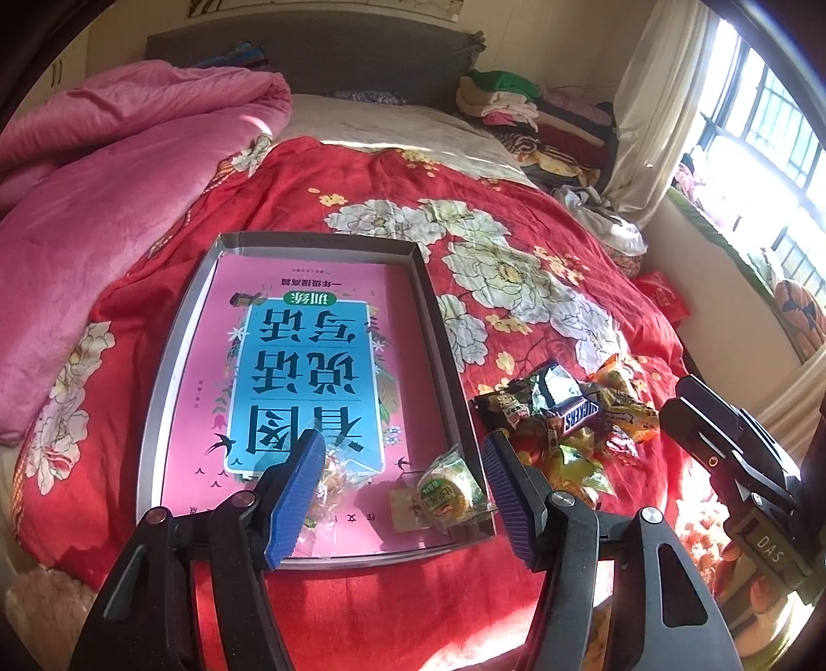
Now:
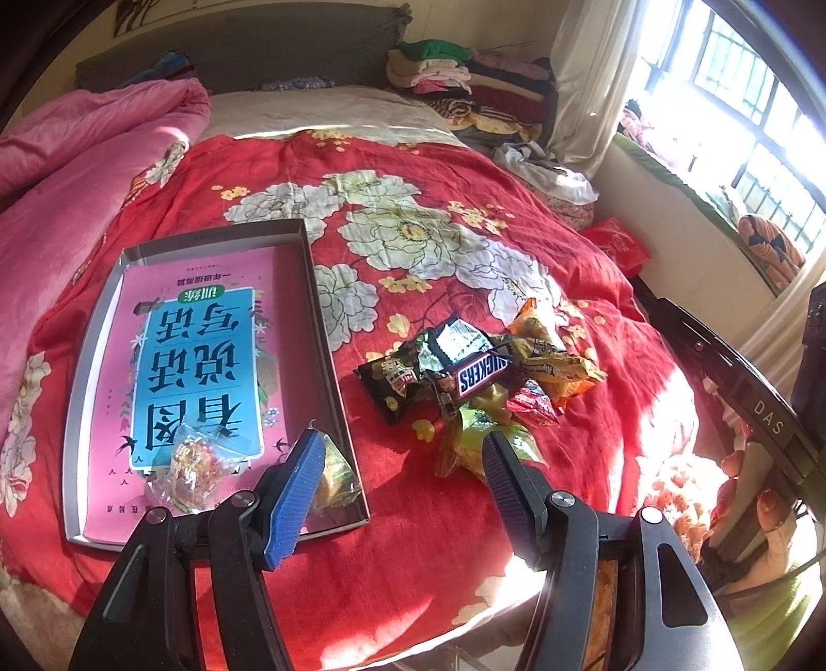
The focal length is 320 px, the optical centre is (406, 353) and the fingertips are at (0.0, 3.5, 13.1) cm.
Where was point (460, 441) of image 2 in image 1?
[559, 472]
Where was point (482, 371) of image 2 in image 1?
[580, 414]
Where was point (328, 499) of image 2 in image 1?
[460, 517]
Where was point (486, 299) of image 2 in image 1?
[574, 348]
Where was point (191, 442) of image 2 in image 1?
[326, 455]
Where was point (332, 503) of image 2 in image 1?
[462, 521]
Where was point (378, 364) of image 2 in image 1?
[494, 397]
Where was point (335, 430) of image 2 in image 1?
[464, 455]
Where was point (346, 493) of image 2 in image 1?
[478, 512]
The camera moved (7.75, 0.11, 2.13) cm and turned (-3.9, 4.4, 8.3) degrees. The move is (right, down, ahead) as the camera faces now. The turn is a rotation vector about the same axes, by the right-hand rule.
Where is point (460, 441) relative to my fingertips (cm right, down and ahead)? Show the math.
In image 1: (559, 472)
Lens distortion: too large to triangulate
Depth ≈ 20.8 cm
Right of the camera ≈ 3.6 cm
Down from the camera ≈ 5.9 cm
From the fingertips = (right, down, depth) - fingertips = (3.6, 5.9, 20.8) - (0.0, 3.5, 13.1) = (3.6, 2.4, 7.7) cm
Between the fingers? no
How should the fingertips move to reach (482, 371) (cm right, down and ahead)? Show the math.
In image 1: (580, 414)
Lens distortion: too large to triangulate
Depth ≈ 23.0 cm
Right of the camera = (x - centre x) × depth / focal length = (482 - 406) × 23.0 / 320 = 5.5 cm
Down from the camera = (y - centre y) × depth / focal length = (371 - 353) × 23.0 / 320 = 1.3 cm
From the fingertips = (right, down, depth) - fingertips = (5.5, 1.3, 23.0) - (0.0, 3.5, 13.1) = (5.5, -2.2, 9.9) cm
Between the fingers? no
